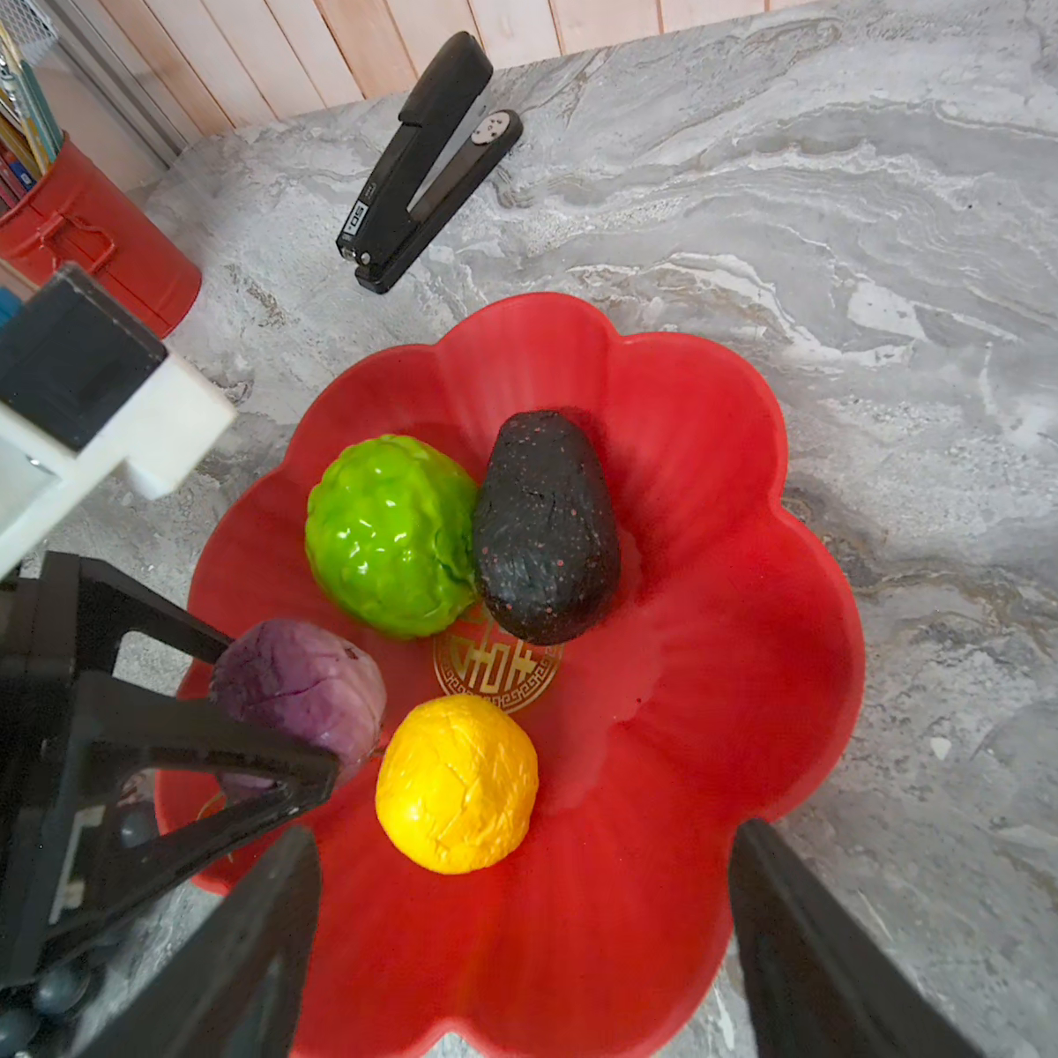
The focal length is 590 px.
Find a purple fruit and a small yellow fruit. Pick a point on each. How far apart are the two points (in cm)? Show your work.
Purple fruit: at (295, 681), depth ≈ 19.0 cm
Small yellow fruit: at (460, 765), depth ≈ 18.0 cm
Offset across the image ≈ 5.8 cm
Depth offset = 19.0 − 18.0 = 1.0 cm
Total distance = √(offset across the image² + depth offset²) = √(5.8² + 1.0²) = 5.9 cm
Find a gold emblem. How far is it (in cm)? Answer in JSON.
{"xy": [495, 666], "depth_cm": 24.3}
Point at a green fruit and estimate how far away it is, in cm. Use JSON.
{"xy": [390, 512], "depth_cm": 21.3}
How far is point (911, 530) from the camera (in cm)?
20.7
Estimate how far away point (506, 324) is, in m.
0.259
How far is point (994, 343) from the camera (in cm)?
22.3
